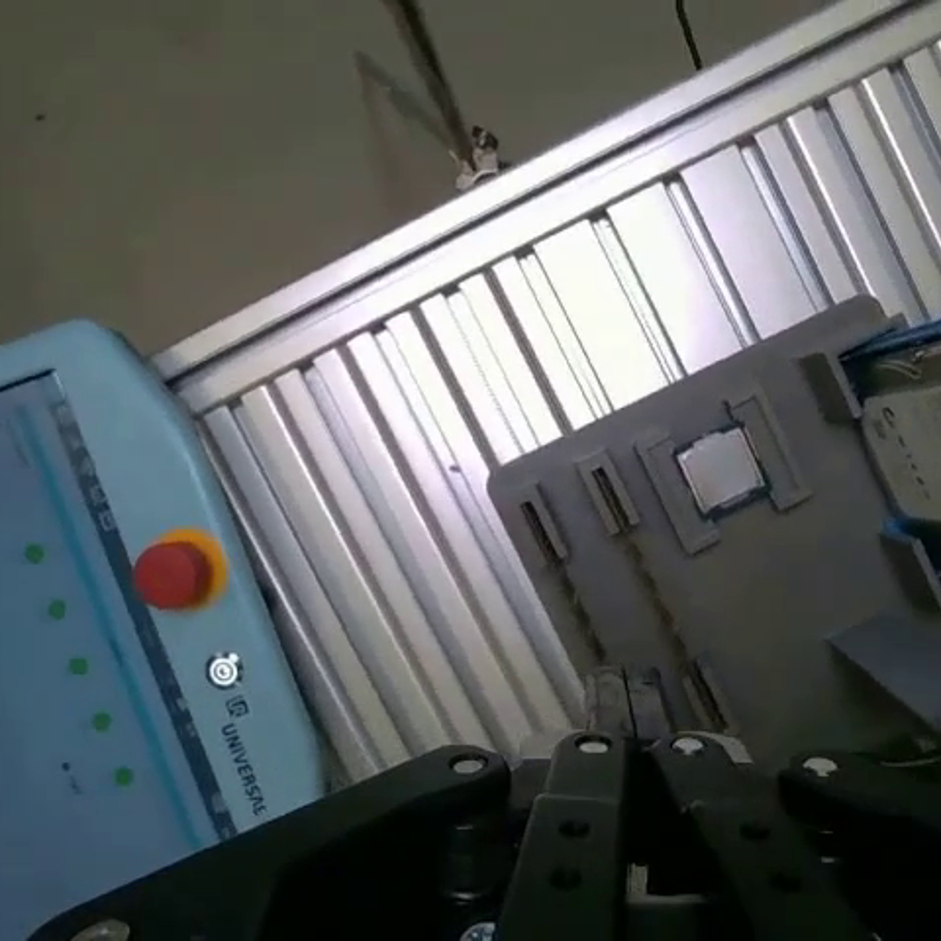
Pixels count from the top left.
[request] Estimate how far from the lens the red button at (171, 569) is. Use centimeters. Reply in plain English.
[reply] Along the camera's viewing axis, the red button at (171, 569) is 32.6 centimeters out.
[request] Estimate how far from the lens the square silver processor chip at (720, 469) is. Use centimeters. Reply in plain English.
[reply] Along the camera's viewing axis, the square silver processor chip at (720, 469) is 35.7 centimeters out.
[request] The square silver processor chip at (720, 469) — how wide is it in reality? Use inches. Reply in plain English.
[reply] To grasp the square silver processor chip at (720, 469), the gripper must open about 1.3 inches.
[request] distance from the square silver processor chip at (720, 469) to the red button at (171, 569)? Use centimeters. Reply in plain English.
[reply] The estimated distance from the red button at (171, 569) to the square silver processor chip at (720, 469) is 24.4 centimeters.
